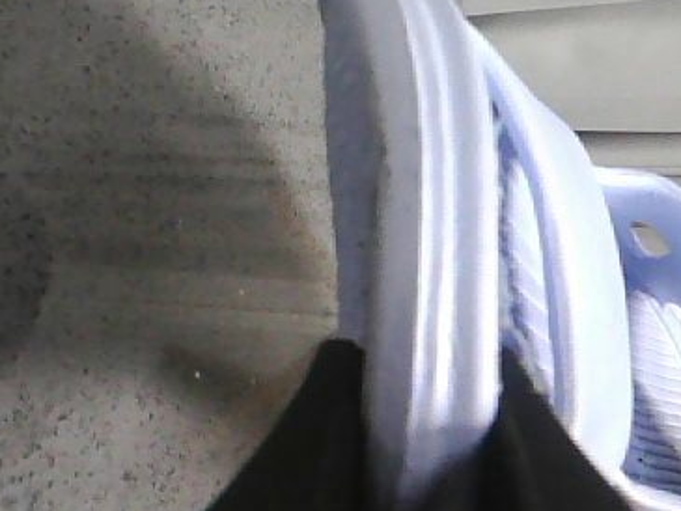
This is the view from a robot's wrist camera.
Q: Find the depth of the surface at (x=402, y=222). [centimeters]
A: 10.1 centimeters.
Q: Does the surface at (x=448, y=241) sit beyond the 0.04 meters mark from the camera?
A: Yep.
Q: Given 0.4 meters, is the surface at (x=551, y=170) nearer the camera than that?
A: Yep.
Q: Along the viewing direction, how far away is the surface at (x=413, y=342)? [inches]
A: It's about 3.8 inches away.
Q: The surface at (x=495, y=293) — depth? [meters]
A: I'd say 0.102 meters.
